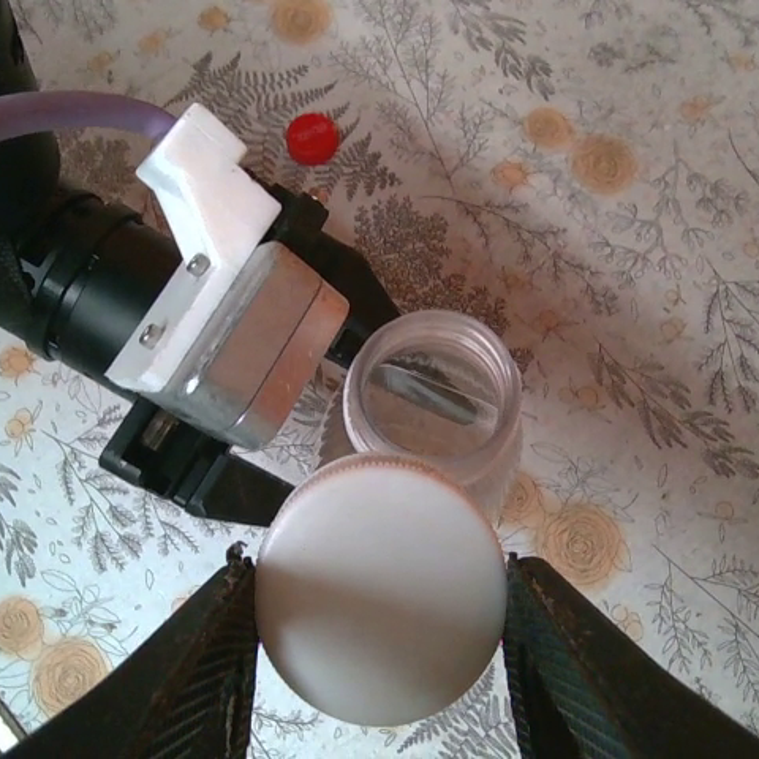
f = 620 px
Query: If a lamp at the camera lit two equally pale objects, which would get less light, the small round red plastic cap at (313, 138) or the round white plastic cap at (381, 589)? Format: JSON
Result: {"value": "the small round red plastic cap"}
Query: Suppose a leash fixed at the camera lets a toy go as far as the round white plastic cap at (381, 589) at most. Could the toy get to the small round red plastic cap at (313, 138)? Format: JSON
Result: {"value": "no"}
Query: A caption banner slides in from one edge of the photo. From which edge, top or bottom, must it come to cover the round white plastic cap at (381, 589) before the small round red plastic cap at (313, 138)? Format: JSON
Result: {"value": "bottom"}
